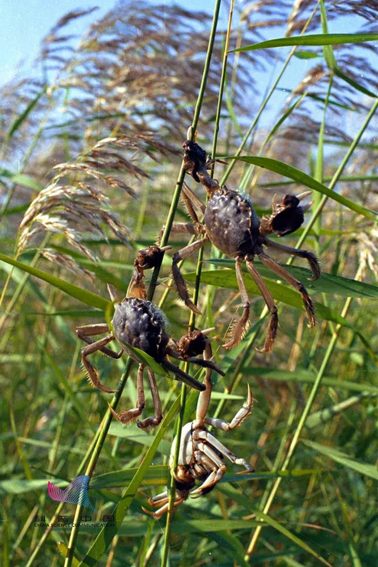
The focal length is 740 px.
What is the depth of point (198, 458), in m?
0.559
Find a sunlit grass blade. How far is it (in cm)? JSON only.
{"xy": [336, 409], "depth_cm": 94.8}
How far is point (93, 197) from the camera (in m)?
0.708
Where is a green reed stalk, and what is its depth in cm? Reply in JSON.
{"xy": [199, 262], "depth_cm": 56.0}
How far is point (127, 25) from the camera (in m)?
0.903
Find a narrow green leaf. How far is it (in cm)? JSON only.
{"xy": [161, 474], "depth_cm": 61.3}
